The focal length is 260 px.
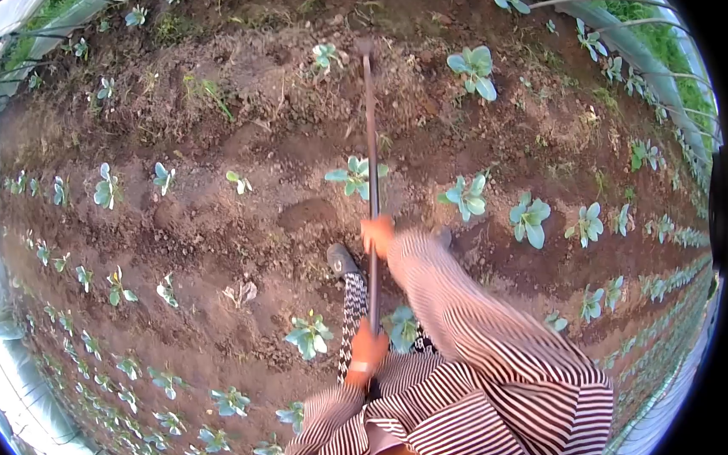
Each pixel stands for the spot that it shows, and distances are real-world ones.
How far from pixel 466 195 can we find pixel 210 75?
1.28 metres

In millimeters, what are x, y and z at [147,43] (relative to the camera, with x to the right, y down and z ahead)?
(-1206, -1047, 800)

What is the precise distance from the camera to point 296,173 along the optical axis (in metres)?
1.07

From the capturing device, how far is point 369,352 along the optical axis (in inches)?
17.91

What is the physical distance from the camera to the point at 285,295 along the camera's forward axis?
1159 mm

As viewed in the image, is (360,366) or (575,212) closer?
(360,366)

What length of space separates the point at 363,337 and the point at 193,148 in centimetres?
116.1

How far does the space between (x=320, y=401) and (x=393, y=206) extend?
0.83m

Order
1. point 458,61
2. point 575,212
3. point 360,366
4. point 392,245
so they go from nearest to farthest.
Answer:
point 360,366
point 392,245
point 458,61
point 575,212

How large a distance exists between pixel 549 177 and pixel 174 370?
8.242 feet

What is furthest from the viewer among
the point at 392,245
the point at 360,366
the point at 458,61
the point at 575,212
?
the point at 575,212

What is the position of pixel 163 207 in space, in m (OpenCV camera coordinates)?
(-1.013, -0.090, 1.040)

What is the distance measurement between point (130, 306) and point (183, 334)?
433 mm

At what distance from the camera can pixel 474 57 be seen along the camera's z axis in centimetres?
86.0

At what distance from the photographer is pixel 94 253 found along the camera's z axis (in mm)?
1010

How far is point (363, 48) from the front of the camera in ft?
3.09

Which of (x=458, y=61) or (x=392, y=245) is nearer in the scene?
(x=392, y=245)

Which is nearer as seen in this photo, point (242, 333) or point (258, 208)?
point (258, 208)

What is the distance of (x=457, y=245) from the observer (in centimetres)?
116.6

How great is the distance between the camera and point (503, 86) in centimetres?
103.6

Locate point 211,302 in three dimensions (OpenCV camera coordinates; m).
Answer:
(-0.771, 0.406, 1.143)

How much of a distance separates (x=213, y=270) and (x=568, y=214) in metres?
1.89

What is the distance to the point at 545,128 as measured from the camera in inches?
41.02
